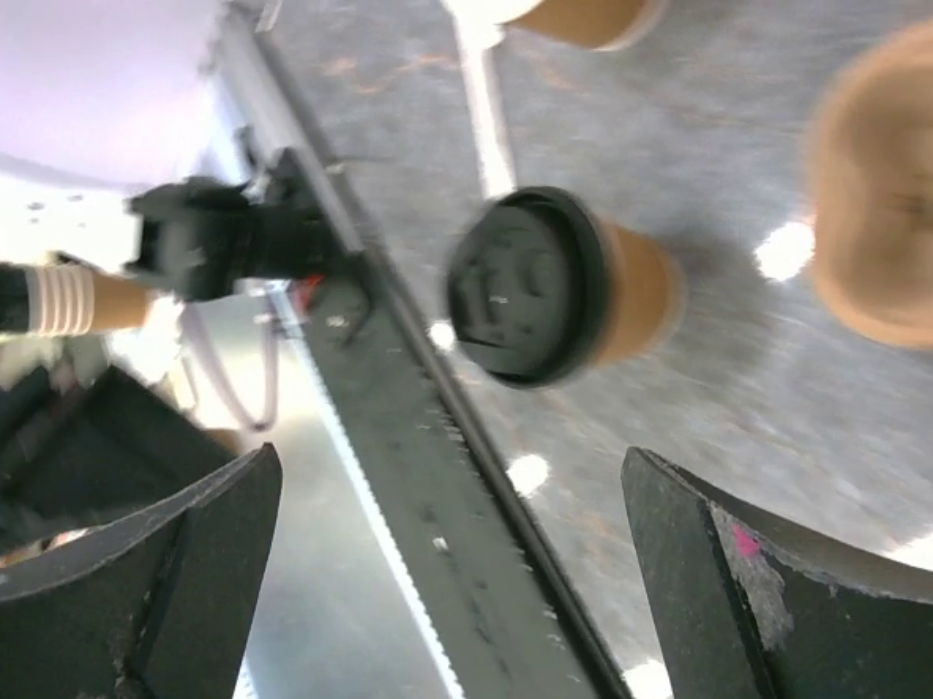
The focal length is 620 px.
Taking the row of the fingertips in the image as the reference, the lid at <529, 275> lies above it.
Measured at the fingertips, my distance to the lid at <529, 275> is 5.0 inches.
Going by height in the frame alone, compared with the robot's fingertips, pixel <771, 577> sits lower.
